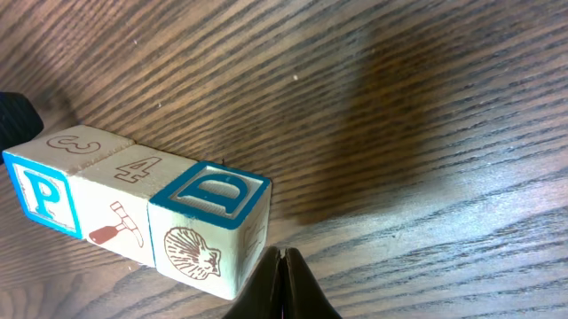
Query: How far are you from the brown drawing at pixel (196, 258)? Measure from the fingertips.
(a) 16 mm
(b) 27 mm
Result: b
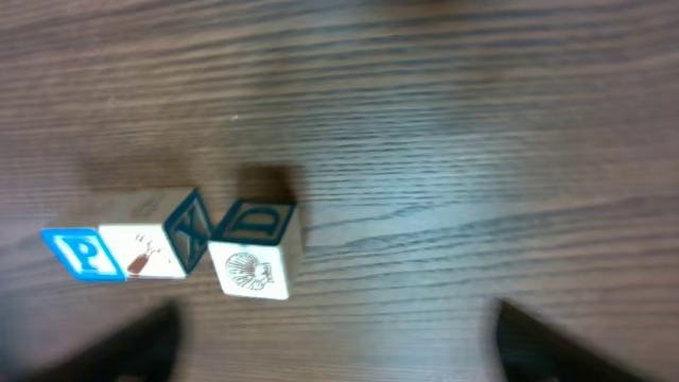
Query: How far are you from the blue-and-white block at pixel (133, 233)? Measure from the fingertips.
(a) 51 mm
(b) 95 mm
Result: b
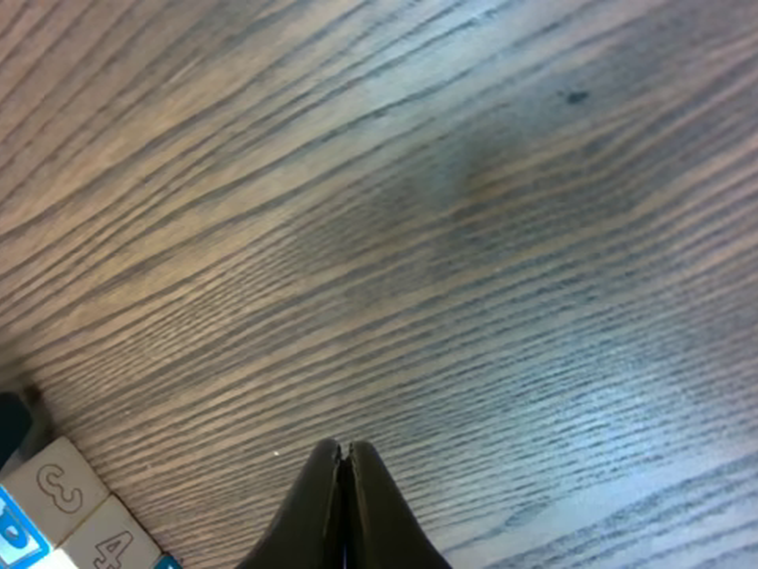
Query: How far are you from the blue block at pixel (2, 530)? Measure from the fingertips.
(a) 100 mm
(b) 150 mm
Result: b
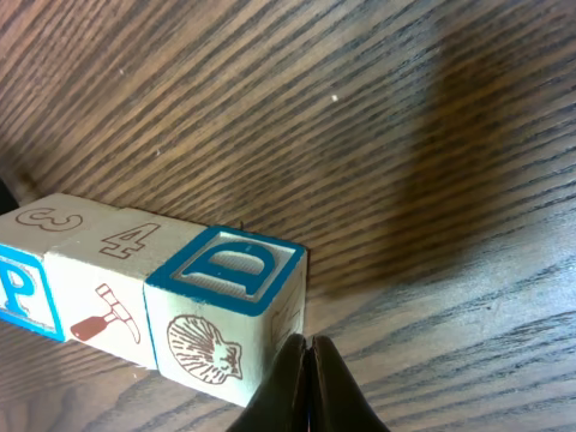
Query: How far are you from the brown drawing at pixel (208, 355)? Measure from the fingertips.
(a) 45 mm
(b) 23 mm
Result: b
